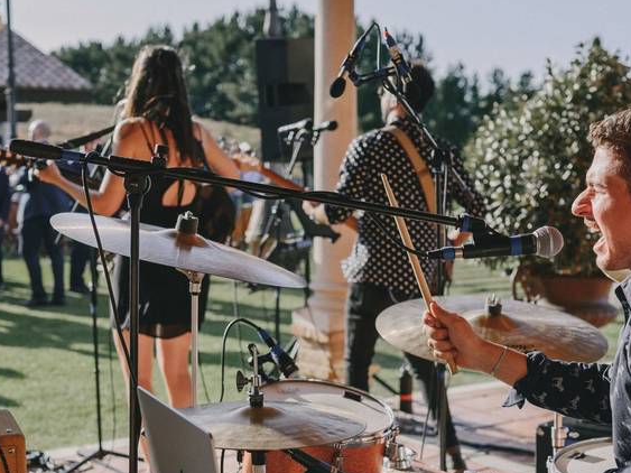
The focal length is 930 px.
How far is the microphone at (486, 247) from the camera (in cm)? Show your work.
Opposite edges: (429, 252), (561, 251)
Real span parallel to the image plane ≈ 25.6 cm
Span in the image = √((561 - 429)² + (252 - 251)²) = 132 px
Depth = focal length × real span / span in the image = 930 × 25.6 / 132 = 180.4 cm
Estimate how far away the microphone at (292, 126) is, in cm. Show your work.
Opposite edges: (277, 132), (312, 120)
Real span parallel to the image plane ≈ 18.5 cm
Span in the image = √((312 - 277)² + (132 - 120)²) = 37 px
Depth = focal length × real span / span in the image = 930 × 18.5 / 37 = 465.0 cm
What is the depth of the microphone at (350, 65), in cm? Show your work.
Opposite edges: (373, 22), (335, 98)
Real span parallel to the image plane ≈ 30.4 cm
Span in the image = √((373 - 335)² + (98 - 22)²) = 85 px
Depth = focal length × real span / span in the image = 930 × 30.4 / 85 = 332.6 cm
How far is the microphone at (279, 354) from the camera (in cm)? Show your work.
Opposite edges: (264, 329), (265, 380)
Real span parallel to the image plane ≈ 12.6 cm
Span in the image = √((265 - 264)² + (380 - 329)²) = 51 px
Depth = focal length × real span / span in the image = 930 × 12.6 / 51 = 229.8 cm
